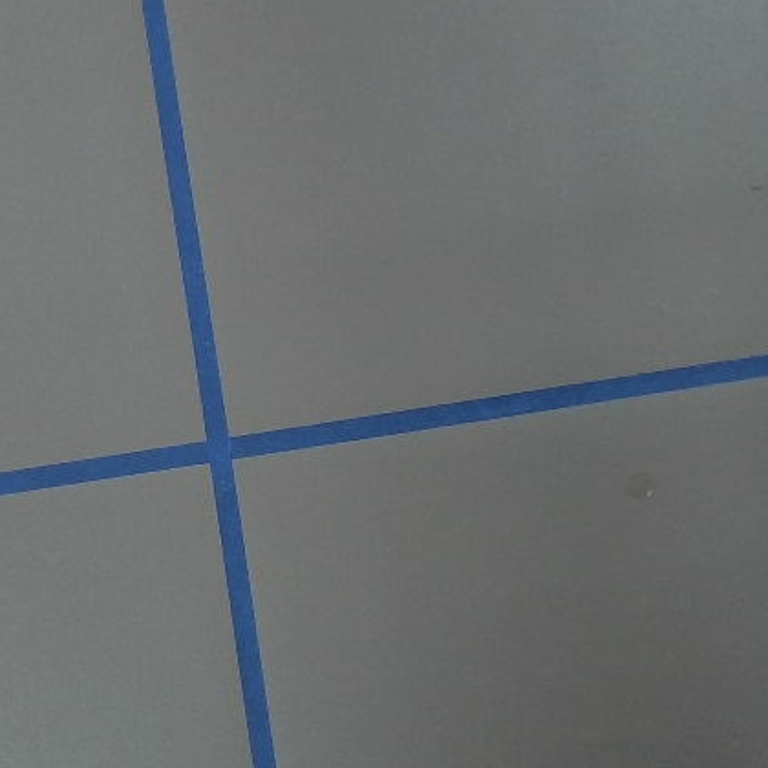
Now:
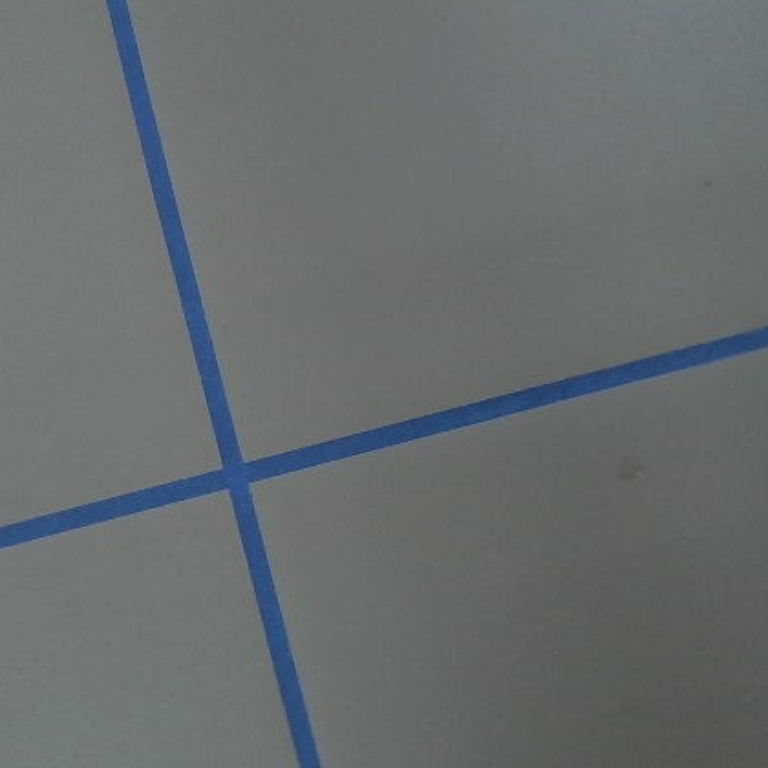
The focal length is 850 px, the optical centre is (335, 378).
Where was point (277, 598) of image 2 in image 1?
[250, 585]
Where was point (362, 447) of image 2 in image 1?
[358, 433]
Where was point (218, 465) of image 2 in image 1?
[202, 437]
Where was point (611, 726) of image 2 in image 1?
[592, 756]
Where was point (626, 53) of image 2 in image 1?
[684, 40]
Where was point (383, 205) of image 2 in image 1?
[406, 176]
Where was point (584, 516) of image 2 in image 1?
[586, 531]
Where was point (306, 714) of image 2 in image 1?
[269, 710]
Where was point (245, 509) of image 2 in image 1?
[226, 486]
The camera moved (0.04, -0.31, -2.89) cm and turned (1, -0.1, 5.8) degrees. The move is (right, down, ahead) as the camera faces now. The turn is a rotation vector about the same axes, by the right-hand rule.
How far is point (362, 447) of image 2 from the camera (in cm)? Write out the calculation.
Same point in image 1: (358, 433)
Lens distortion: small
Without the rotation = (358, 433) rotated by (-1, 0.1, -5.8) degrees = (366, 445)
Disparity in x = 366 - 362 = 4 px, too small to triangulate
Depth ≈ 41.4 cm
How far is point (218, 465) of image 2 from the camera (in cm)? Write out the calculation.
Same point in image 1: (202, 437)
Lens distortion: small
Without the rotation = (202, 437) rotated by (-1, 0.1, -5.8) degrees = (211, 465)
Disparity in x = 211 - 218 = -7 px, too small to triangulate
Depth ≈ 41.6 cm
